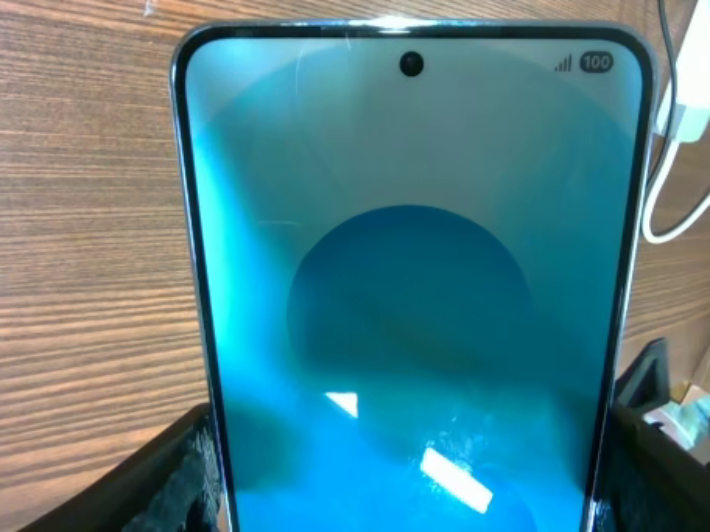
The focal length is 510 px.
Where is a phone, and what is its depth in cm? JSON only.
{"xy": [413, 153], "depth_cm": 7.8}
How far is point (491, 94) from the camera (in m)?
0.075
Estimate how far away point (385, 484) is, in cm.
9.6
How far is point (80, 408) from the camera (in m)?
0.268
